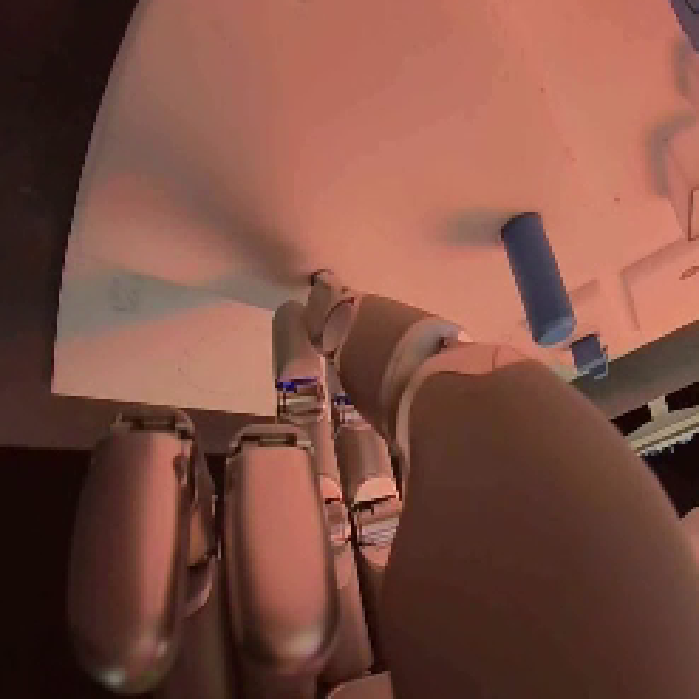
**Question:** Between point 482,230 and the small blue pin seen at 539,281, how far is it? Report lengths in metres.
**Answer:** It's about 0.036 metres.

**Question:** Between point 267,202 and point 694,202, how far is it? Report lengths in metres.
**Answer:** It's about 0.154 metres.

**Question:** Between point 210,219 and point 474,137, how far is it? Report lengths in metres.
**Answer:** It's about 0.083 metres.

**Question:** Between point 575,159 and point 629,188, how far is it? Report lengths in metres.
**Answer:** It's about 0.036 metres.

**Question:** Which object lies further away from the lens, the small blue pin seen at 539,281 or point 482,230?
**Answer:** Looks like point 482,230.

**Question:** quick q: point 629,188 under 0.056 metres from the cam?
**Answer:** No

